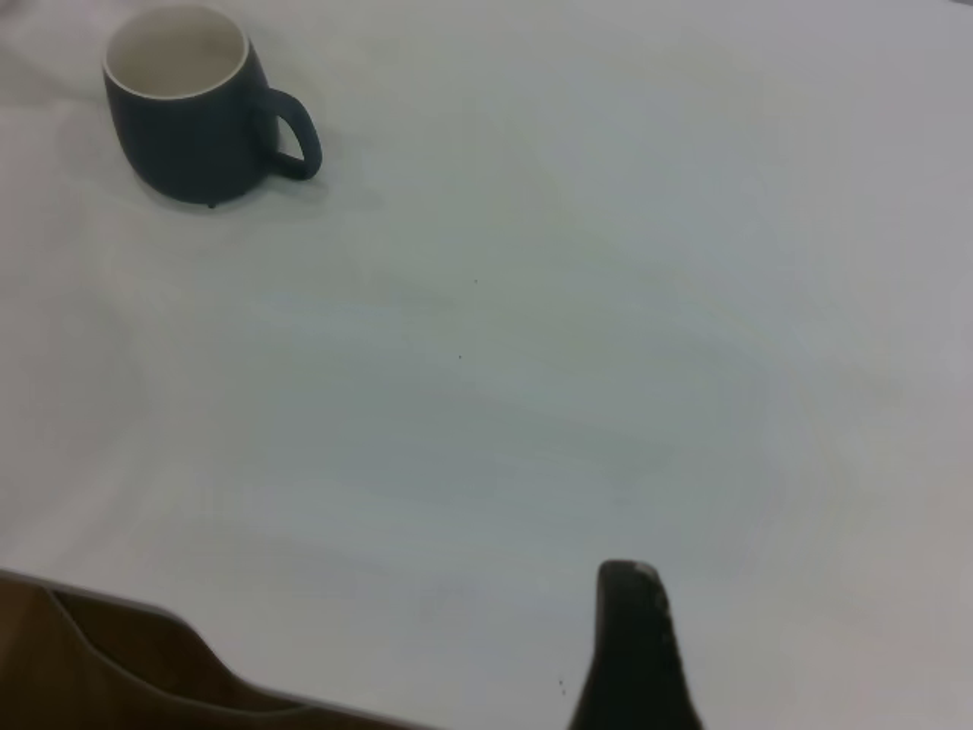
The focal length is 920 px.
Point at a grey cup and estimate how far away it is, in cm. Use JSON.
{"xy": [190, 114], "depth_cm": 50.6}
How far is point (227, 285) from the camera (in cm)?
55.2
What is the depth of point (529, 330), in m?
0.54
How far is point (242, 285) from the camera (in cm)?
55.3
